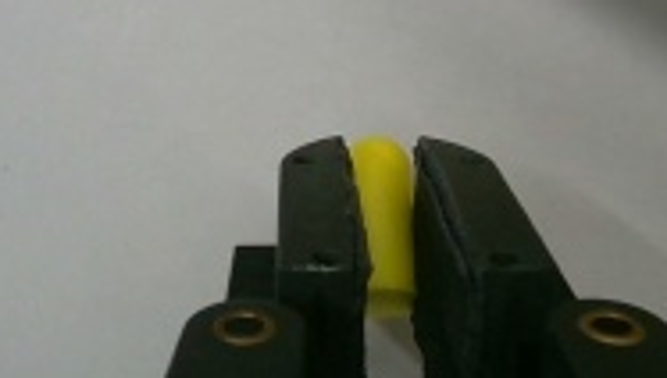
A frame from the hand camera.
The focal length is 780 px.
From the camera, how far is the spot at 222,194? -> Measured from the camera, the spot at 222,194 is 0.132m away.
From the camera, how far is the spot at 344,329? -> Measured from the camera, the spot at 344,329 is 0.079m away.
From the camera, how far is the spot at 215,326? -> Measured from the camera, the spot at 215,326 is 0.072m away.
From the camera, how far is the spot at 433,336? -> Measured from the camera, the spot at 433,336 is 0.089m away.
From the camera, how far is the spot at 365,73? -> Measured from the camera, the spot at 365,73 is 0.140m away.
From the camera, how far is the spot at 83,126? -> Measured from the camera, the spot at 83,126 is 0.139m away.
